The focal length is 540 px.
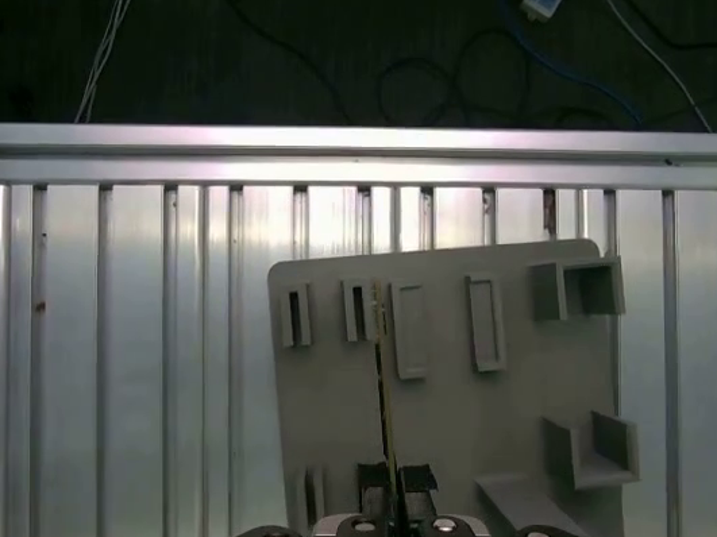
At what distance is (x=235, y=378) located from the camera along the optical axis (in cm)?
33.0

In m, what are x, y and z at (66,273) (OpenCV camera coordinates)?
(-0.179, 0.003, 0.327)

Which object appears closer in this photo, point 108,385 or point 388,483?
point 388,483

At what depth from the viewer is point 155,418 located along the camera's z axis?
32.4 centimetres

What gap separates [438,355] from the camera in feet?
1.066

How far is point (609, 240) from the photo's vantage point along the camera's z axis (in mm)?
345

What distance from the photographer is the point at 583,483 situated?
289mm

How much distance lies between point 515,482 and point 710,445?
13.4cm

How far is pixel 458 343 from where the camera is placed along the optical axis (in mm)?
326

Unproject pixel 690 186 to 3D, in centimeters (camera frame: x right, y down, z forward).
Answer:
(21.8, -5.4, 34.8)

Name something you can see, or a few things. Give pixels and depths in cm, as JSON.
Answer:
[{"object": "ribbed metal table", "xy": [134, 359], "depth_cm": 32.5}, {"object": "grey plate", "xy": [497, 413], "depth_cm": 32.5}]

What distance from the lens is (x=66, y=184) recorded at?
329mm

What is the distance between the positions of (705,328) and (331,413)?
0.249 metres

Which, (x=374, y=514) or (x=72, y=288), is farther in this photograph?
(x=72, y=288)

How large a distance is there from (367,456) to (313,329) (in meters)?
0.083

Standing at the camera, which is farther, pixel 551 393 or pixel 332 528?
pixel 551 393

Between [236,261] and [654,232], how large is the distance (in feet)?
0.884

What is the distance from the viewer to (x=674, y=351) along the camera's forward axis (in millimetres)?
342
